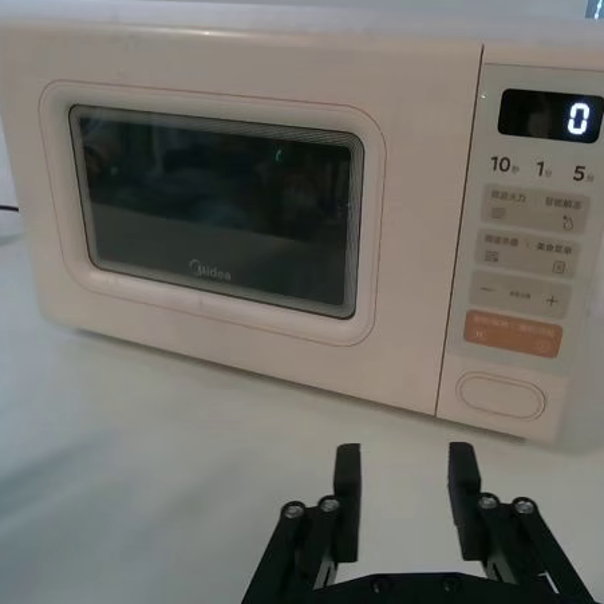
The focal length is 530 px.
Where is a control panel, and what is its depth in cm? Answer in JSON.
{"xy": [535, 248], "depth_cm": 30.2}
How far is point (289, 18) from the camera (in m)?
0.56
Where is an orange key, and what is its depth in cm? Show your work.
Location: (517, 332)
Endpoints: (465, 324), (560, 343)
Span in the image = √((560 − 465)² + (343 − 324)²) = 97 px
True span ≈ 5.8 cm
Depth = focal length × true span / span in the image = 530 × 5.8 / 97 = 31.7 cm
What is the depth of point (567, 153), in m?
0.28
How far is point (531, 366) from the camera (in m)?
0.33
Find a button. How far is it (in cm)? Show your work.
Location: (501, 395)
Endpoints: (457, 387), (544, 404)
Span in the image = √((544 − 457)² + (404 − 387)²) = 89 px
True span ≈ 5.6 cm
Depth = focal length × true span / span in the image = 530 × 5.6 / 89 = 33.3 cm
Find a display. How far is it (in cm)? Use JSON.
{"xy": [551, 114], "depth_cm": 27.5}
